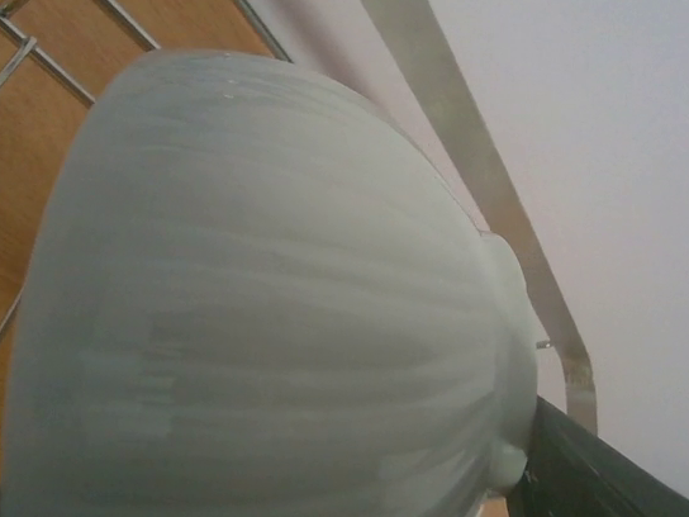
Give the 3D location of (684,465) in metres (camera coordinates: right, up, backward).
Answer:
(0.321, -0.196, -0.486)

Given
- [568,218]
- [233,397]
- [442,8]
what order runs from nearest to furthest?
[233,397]
[442,8]
[568,218]

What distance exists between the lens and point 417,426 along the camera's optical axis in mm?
78

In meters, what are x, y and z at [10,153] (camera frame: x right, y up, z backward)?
(-0.094, 0.029, -0.134)

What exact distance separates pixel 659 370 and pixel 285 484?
38.9 cm

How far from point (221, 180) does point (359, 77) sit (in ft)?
0.619

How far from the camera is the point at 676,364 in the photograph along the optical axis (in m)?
0.360

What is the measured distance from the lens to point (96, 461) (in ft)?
0.191

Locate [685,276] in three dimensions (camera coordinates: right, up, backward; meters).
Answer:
(0.196, -0.010, -0.292)

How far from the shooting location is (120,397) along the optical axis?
62 mm

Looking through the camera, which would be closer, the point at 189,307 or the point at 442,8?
the point at 189,307

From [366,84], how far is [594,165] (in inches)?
4.74

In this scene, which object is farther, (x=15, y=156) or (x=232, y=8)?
(x=232, y=8)

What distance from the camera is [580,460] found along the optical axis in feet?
0.218

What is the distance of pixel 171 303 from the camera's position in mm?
68

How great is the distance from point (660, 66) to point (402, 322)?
19.4 centimetres

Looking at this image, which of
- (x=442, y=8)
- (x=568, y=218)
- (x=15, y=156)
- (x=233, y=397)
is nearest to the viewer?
(x=233, y=397)

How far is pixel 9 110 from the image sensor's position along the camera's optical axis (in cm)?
13.4

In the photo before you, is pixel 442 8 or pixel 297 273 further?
pixel 442 8

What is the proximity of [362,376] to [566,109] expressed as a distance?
0.666ft

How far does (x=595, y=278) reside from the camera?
0.314 m

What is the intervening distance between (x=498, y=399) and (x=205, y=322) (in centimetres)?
5.3

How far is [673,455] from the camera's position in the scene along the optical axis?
1.559 feet
